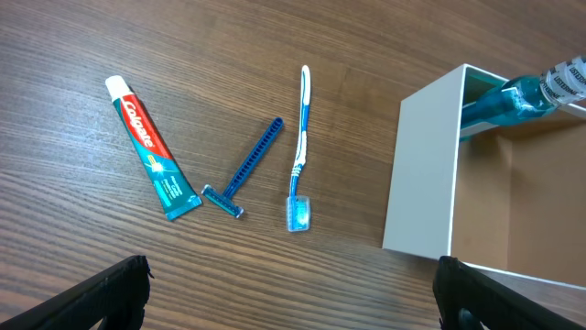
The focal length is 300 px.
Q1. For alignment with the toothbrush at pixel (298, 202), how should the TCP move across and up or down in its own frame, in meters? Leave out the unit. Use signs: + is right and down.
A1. (+0.005, +0.101)

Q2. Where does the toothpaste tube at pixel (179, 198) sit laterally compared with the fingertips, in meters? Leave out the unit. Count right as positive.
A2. -0.108

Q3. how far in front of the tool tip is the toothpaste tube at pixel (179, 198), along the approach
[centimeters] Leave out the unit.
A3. 17.1

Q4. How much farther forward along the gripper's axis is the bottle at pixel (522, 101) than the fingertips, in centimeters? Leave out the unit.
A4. 17.5

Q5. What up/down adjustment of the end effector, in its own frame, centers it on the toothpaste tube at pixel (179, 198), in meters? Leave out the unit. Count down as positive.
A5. +0.081

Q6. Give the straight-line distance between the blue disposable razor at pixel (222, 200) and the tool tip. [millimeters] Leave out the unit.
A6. 210

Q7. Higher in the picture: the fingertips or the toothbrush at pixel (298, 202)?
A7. the toothbrush at pixel (298, 202)

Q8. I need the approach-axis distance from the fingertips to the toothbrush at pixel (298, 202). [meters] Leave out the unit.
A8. 0.195

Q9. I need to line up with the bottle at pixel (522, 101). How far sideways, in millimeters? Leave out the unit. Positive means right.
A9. +192

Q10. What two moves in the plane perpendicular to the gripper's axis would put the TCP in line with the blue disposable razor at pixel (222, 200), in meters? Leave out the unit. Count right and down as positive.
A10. (-0.069, +0.088)

